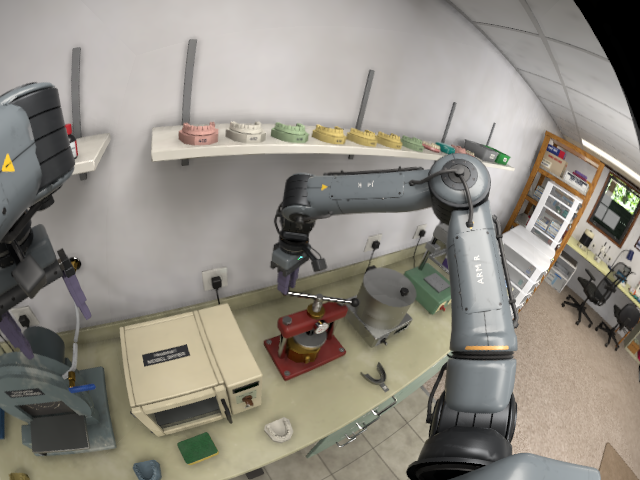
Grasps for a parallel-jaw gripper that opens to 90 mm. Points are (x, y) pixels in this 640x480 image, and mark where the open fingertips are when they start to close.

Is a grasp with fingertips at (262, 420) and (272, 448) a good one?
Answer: No

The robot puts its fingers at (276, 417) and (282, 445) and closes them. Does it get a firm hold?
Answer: Yes

